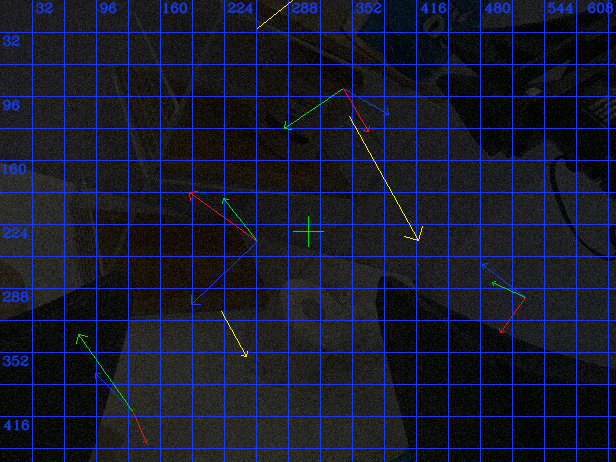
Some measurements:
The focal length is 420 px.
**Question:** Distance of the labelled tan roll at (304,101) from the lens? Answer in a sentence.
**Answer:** Its depth is about 48.9 cm.

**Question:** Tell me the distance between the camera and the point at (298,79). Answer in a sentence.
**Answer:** I'd estimate 47.9 cm.

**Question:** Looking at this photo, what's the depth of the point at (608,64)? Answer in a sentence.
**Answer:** It's 30.6 cm away.

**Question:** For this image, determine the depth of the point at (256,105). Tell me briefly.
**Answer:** Approximately 53.1 cm.

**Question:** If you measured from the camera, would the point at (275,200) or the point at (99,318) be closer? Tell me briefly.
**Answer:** The point at (99,318), I think.

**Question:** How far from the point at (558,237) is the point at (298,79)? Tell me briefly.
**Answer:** Looks like 63.7 cm.

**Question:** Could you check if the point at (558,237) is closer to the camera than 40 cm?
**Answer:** no

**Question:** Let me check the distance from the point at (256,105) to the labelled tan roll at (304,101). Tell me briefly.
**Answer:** 7.5 cm

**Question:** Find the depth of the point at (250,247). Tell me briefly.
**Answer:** Around 78.1 cm.

